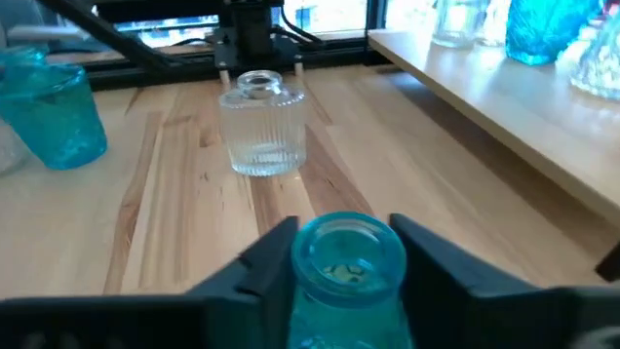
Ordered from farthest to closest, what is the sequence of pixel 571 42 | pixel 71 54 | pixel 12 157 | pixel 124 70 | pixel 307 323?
pixel 71 54 > pixel 124 70 > pixel 571 42 > pixel 12 157 > pixel 307 323

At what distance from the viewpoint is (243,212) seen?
246 millimetres

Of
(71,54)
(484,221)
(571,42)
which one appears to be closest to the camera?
(484,221)

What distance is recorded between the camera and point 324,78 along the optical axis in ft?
1.503

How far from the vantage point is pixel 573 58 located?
37.5cm

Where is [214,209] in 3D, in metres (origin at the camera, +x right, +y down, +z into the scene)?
(-0.075, 0.027, 0.250)

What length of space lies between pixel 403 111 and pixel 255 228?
0.235 meters

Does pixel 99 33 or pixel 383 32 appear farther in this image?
pixel 383 32

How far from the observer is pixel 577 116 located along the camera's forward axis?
0.265m

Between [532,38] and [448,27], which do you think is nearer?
[532,38]

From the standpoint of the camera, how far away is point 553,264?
202mm

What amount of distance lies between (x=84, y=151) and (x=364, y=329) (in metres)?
0.313

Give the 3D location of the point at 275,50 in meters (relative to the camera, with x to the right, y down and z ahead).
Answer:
(-0.051, -0.184, 0.467)

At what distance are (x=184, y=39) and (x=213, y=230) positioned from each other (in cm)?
51.7

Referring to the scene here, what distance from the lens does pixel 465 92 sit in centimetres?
30.8

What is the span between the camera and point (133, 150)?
31.7cm

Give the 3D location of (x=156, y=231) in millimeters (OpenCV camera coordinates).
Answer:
(-112, 42, 231)

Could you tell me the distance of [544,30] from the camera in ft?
1.104

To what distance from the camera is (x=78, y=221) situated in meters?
0.241

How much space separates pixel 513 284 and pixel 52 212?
30.8cm

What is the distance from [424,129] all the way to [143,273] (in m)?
0.292

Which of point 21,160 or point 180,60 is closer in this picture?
point 21,160

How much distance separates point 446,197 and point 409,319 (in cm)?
19.0
